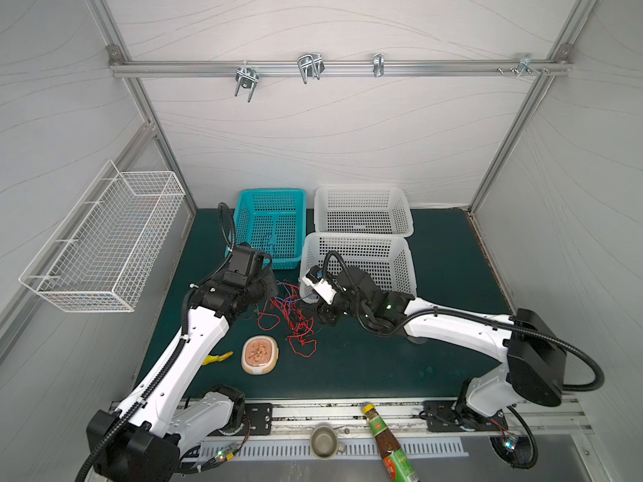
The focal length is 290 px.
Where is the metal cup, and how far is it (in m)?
(325, 444), 0.712 m
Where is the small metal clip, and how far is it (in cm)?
(378, 68), 80.0 cm
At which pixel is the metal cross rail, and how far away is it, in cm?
(117, 68), 78.9 cm
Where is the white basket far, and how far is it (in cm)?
(380, 210), 123.3 cm
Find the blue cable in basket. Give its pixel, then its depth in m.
(277, 240), 1.134 m
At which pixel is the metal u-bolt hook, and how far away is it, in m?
(247, 76), 0.833 m
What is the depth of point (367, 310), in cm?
61.3
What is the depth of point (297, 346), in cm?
86.0
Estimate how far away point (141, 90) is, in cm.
87.7
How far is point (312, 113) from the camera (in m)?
0.932
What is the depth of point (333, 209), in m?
1.234
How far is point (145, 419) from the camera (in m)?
0.388
